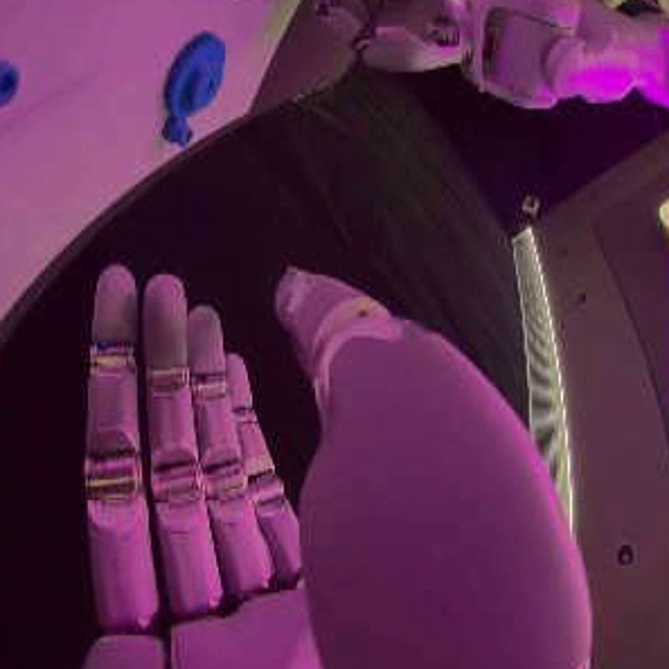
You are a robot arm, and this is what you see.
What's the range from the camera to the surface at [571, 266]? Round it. The camera is 176 cm from the surface at [571, 266].
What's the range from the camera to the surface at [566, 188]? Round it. The camera is 205 cm from the surface at [566, 188].
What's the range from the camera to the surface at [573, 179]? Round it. The camera is 200 cm from the surface at [573, 179].
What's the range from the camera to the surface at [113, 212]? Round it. The camera is 23 cm from the surface at [113, 212].
